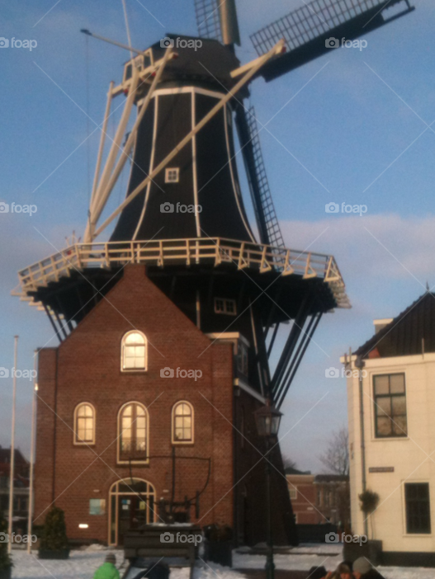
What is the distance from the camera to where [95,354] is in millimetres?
36017

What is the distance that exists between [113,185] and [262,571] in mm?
19169

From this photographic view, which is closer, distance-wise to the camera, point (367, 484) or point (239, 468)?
point (367, 484)

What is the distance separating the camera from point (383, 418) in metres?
29.9

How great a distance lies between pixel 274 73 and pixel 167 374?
601 inches

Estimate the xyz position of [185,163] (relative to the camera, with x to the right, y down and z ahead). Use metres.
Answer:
(-1.32, -5.11, 39.14)

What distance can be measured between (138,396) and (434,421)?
37.3 feet

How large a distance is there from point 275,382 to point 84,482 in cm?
840

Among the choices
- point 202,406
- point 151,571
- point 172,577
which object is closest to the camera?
point 151,571

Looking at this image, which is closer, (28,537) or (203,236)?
(28,537)

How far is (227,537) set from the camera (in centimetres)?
2763

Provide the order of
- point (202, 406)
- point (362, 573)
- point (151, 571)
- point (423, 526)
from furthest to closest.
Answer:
point (202, 406) > point (423, 526) > point (151, 571) > point (362, 573)

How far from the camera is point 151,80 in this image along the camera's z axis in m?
40.4

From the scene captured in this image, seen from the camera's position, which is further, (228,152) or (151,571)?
(228,152)

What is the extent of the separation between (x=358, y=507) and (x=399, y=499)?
1428mm

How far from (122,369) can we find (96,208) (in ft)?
23.0

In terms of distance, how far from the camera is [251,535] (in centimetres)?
3792

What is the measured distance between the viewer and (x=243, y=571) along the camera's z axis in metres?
25.7

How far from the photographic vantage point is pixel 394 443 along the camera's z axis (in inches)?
1162

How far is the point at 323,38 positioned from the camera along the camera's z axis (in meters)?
42.1

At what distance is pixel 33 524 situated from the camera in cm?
3369

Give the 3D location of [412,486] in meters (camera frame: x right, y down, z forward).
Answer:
(5.86, 5.94, 29.07)

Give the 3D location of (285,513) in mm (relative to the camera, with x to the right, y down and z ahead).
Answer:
(2790, 9251, 39494)
